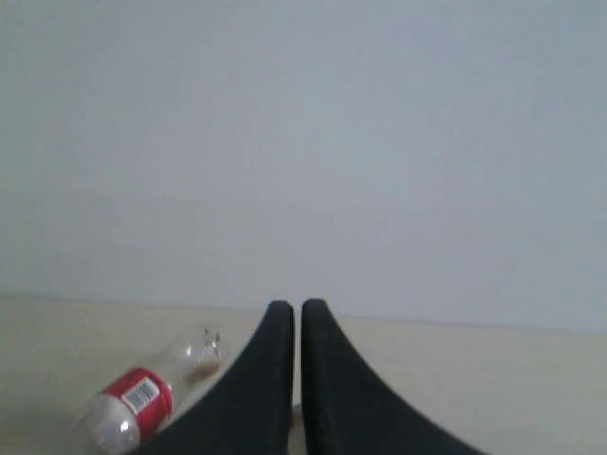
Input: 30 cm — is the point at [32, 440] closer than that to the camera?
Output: No
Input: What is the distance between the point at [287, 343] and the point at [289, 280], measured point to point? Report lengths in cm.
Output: 61
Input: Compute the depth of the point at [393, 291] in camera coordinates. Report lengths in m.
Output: 0.68
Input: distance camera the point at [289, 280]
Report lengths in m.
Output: 0.70
